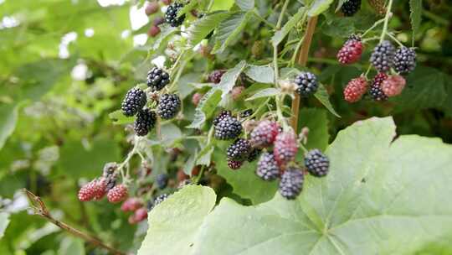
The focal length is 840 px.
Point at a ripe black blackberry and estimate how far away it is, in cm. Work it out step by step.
Position in the image: (291, 183)
Opposite edges: (288, 199), (295, 168)
Apparent span = sqrt((295 - 288)**2 + (199 - 168)**2) = 32 px
True span ~ 2.1 cm
Depth = focal length * true span / apparent span = 840 * 2.1 / 32 = 55.1 cm
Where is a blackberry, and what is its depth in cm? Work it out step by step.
Position in the image: (285, 148)
Opposite edges: (281, 165), (288, 132)
Apparent span = sqrt((288 - 281)**2 + (165 - 132)**2) = 34 px
True span ~ 2.3 cm
Depth = focal length * true span / apparent span = 840 * 2.3 / 34 = 56.8 cm
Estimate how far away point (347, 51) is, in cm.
63.8
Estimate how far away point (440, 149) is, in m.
0.611
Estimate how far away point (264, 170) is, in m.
0.567
